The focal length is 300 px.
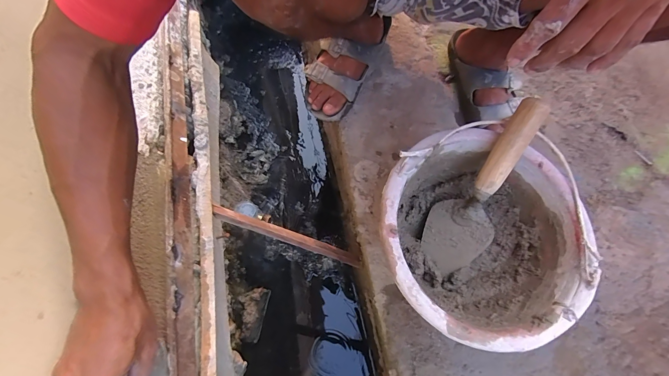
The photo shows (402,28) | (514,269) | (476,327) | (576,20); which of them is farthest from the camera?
(402,28)

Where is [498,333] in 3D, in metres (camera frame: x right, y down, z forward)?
(0.171, 0.152, 0.311)

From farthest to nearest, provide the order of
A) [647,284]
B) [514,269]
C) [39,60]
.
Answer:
1. [647,284]
2. [514,269]
3. [39,60]

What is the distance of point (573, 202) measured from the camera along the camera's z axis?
14.36 inches

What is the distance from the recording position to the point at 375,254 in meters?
0.486

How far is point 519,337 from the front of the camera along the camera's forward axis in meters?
0.307

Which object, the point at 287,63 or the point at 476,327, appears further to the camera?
the point at 287,63

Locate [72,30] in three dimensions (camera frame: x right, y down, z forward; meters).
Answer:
(-0.223, -0.134, 0.253)

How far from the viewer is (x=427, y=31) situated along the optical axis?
652 mm

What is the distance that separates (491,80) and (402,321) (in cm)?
44.5

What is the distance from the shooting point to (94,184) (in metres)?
0.271

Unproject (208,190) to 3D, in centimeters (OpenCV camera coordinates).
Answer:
(-19.1, 0.3, 45.4)

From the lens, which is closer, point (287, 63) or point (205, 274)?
point (205, 274)

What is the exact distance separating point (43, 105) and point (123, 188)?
92 millimetres

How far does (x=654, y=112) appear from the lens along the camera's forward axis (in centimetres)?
59.1

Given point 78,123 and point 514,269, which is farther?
point 514,269

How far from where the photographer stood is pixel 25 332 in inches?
10.91

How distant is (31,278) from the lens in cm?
28.7

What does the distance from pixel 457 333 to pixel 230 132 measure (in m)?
0.855

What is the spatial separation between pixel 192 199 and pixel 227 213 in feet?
0.210

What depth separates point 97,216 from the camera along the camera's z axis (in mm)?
275

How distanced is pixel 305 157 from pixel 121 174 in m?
0.647

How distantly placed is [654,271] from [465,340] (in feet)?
1.362
